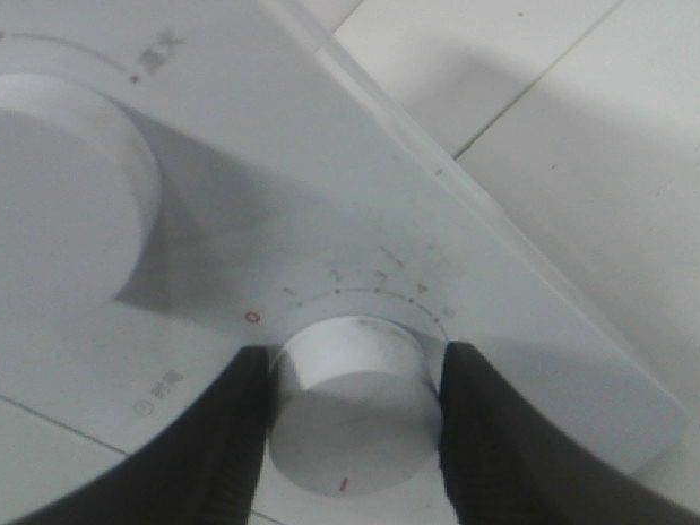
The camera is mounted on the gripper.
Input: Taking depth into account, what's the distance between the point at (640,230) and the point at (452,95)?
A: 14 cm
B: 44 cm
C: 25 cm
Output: C
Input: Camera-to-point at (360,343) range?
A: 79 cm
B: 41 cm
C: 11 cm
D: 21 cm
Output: C
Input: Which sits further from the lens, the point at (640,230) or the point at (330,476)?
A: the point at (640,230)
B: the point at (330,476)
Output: A
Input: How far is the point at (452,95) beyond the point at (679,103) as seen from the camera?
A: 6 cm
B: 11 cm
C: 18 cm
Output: C
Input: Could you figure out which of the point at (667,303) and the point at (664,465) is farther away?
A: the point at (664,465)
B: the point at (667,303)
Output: B
